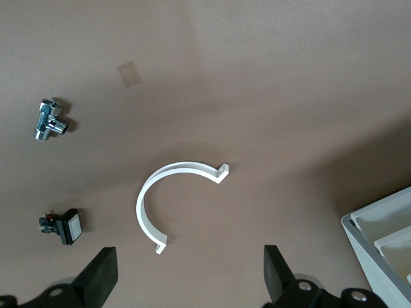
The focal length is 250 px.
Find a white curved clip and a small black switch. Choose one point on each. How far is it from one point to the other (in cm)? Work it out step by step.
White curved clip: pixel (145, 221), depth ~ 41.3 cm
Small black switch: pixel (63, 226), depth ~ 39.0 cm
Offset across the image ~ 12.5 cm
Depth offset = 41.3 - 39.0 = 2.3 cm
Distance = sqrt(offset across the image**2 + depth offset**2) = sqrt(12.5**2 + 2.3**2) = 12.7 cm
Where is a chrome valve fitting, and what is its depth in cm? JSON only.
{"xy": [48, 119], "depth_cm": 33.9}
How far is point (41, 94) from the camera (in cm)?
33.9
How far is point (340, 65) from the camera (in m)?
0.342
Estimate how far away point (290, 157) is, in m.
0.394
